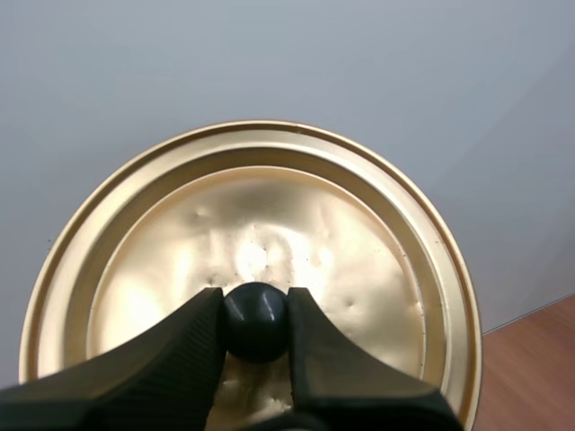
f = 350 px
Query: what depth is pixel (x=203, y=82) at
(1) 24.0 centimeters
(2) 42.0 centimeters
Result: (1) 24.0 centimeters
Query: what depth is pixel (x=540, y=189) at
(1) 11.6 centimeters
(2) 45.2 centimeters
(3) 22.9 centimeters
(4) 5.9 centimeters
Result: (2) 45.2 centimeters
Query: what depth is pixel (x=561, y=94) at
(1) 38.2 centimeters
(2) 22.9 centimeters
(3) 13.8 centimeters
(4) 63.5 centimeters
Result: (1) 38.2 centimeters
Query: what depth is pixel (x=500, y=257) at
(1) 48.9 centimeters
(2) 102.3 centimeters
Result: (1) 48.9 centimeters
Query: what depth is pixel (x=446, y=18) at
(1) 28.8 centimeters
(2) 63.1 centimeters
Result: (1) 28.8 centimeters
